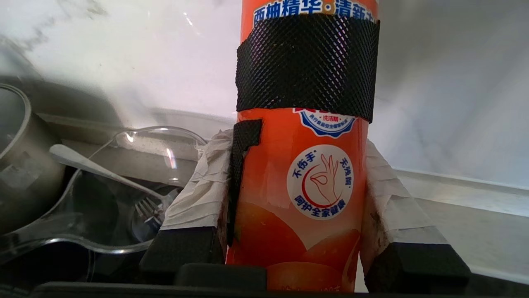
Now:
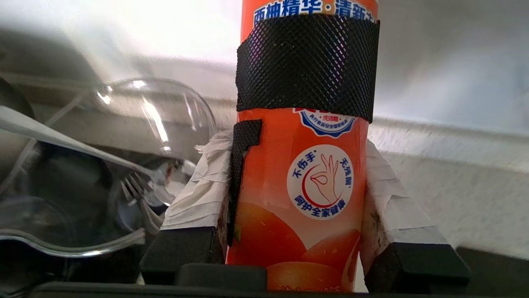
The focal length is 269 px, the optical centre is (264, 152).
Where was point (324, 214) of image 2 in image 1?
moved
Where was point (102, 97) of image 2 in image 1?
[129, 138]
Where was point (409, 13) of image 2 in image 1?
hidden
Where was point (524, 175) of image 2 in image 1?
[441, 204]
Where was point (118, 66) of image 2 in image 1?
[139, 113]
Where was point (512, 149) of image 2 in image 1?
[429, 185]
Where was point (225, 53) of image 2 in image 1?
[224, 110]
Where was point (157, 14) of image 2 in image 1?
[176, 82]
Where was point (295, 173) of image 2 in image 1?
moved
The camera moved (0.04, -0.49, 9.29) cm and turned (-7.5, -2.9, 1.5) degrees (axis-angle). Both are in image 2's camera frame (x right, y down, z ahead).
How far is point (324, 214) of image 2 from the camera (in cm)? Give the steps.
In image 1: it moved, so can't triangulate
Depth by eye: about 9.5 cm
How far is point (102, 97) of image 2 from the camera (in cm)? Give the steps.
In image 1: (129, 138)
Lens distortion: small
Without the rotation = (129, 138) rotated by (7.5, 2.9, -1.5) degrees = (143, 106)
Disparity in x = 143 - 102 = 41 px
Pixels from centre = 143 - 264 = -121 px
Depth = (focal length * move right - pixels from centre * move ahead) / disparity = (269 * 0.04 - (-121) * 9.29) / 41 = (10.76 - (-1124.09)) / 41 = 1134.85 / 41 = 27.7 cm
